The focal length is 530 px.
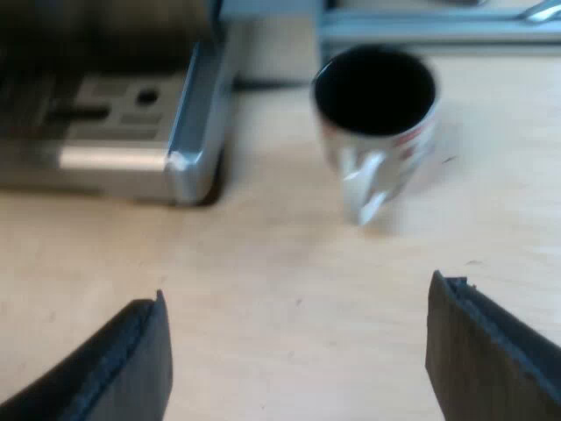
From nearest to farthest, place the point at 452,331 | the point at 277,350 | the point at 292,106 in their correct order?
the point at 452,331 → the point at 277,350 → the point at 292,106

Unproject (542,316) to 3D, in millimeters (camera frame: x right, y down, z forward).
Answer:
(171, 65, 363)

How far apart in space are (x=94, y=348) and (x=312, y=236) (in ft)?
1.118

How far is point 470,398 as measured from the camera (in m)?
0.097

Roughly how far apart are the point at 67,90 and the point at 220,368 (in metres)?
0.282

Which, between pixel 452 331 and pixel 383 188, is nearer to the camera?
pixel 452 331

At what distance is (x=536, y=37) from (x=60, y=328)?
0.470m

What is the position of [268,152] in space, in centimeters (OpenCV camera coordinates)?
(-1.8, -6.1, 47.6)

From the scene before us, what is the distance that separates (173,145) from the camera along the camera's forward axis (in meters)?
0.419

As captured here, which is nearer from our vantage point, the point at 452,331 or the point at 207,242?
the point at 452,331

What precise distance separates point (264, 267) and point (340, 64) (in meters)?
0.161

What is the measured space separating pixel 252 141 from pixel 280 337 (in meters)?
0.189

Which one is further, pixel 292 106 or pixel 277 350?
pixel 292 106

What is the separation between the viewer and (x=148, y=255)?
43.4 centimetres

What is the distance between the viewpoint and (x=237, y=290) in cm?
40.5

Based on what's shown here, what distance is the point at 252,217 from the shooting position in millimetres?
440

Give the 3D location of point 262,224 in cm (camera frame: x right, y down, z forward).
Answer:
(-2.1, 0.4, 43.5)

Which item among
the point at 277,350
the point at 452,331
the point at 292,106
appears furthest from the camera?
the point at 292,106

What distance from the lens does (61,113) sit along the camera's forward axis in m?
0.459

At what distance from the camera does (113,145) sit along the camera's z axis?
42.6 cm

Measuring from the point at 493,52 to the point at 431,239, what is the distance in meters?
0.210

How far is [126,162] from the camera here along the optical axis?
41.2cm

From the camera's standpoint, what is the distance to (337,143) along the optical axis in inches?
13.92
